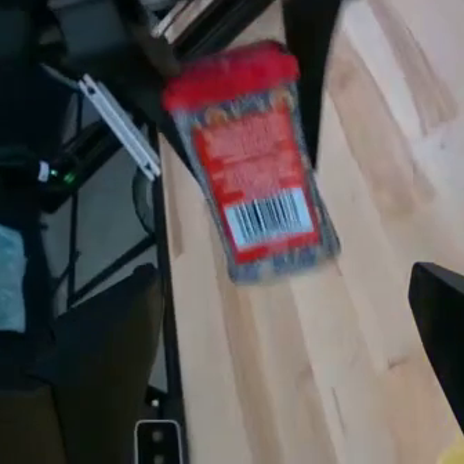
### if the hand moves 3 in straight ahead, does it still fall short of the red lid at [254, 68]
nope

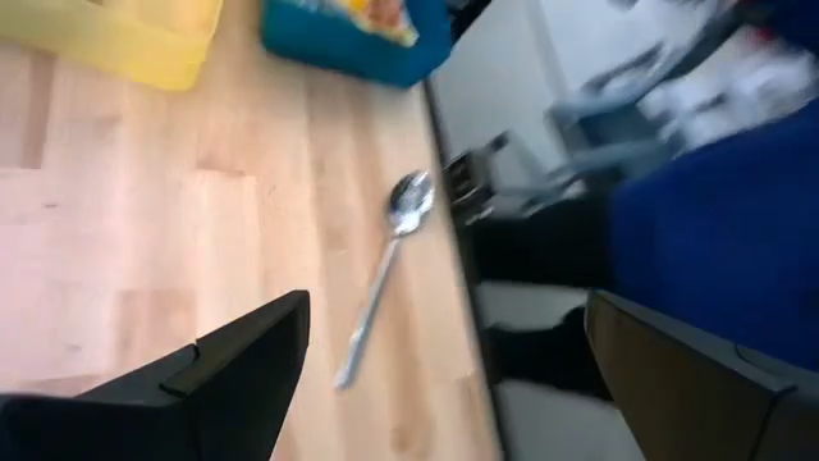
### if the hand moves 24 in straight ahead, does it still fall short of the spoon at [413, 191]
nope

